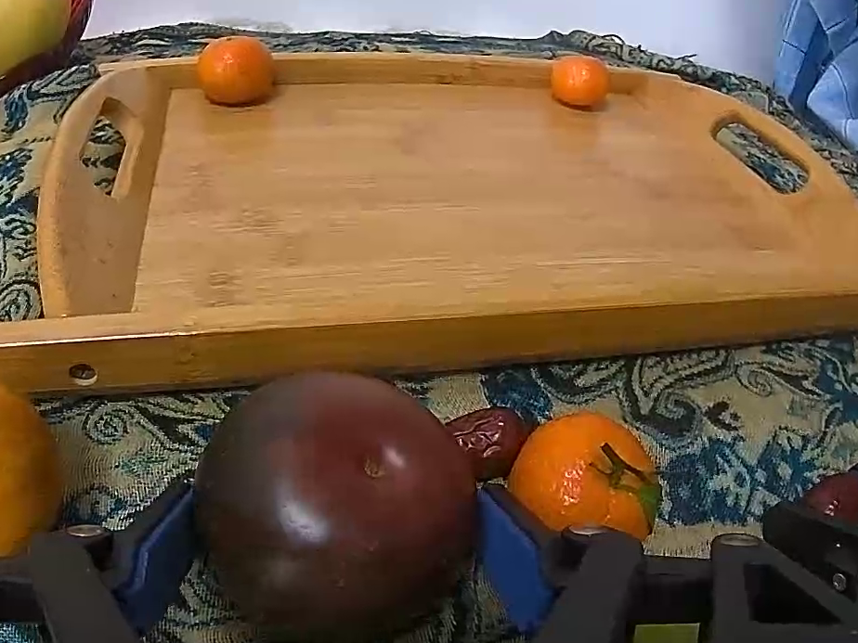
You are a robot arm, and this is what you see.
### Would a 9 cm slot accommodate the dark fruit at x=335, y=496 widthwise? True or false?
true

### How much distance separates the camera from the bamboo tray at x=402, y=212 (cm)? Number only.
27.5

